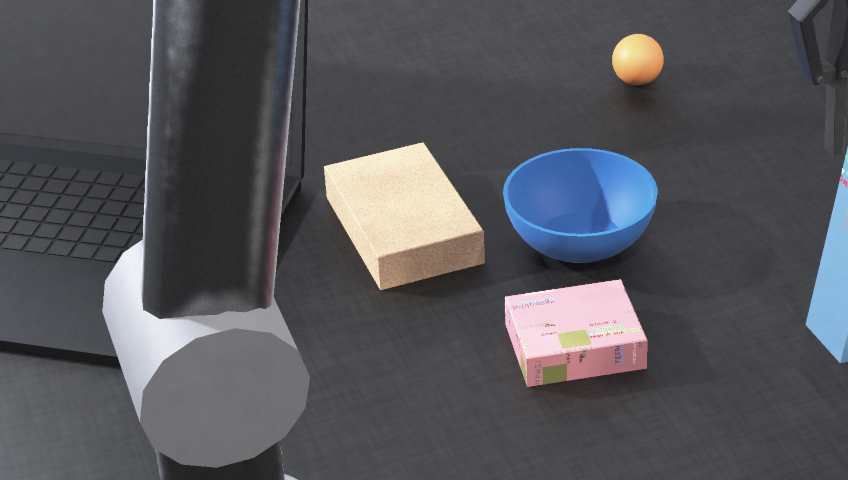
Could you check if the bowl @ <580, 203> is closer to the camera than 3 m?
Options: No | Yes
Yes
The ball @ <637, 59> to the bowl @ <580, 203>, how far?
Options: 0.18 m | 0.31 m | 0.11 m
0.18 m
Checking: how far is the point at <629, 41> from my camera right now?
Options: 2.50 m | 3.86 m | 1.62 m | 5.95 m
1.62 m
